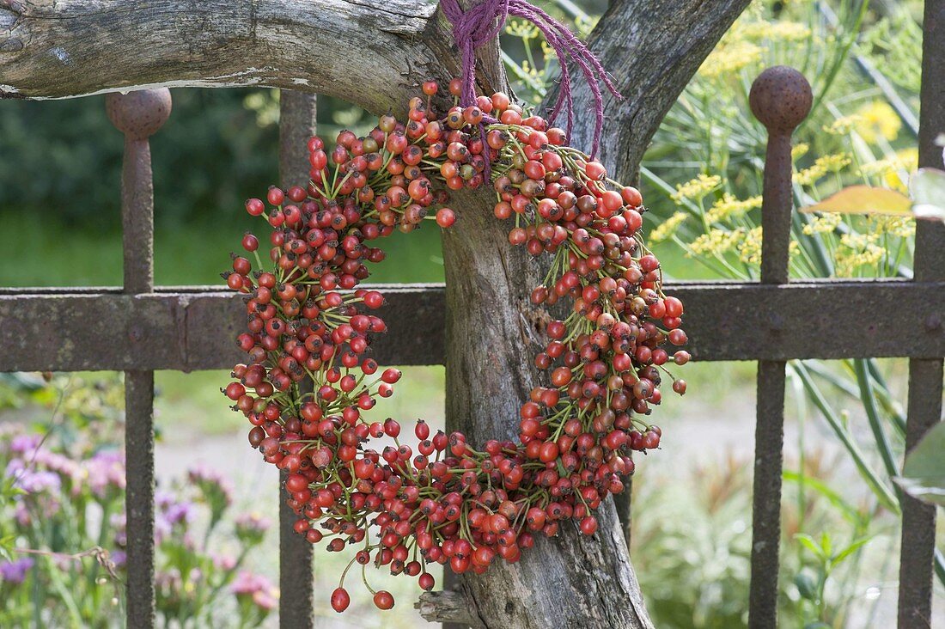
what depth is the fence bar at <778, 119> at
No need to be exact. It's 80 cm away.
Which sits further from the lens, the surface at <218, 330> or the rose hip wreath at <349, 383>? Probably the surface at <218, 330>.
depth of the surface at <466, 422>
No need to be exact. It's roughly 73 cm from the lens.
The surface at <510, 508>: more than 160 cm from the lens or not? no
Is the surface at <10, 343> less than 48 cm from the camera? no
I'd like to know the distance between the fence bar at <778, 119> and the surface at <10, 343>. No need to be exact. ~44 cm
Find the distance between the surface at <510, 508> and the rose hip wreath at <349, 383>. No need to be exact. 10 cm
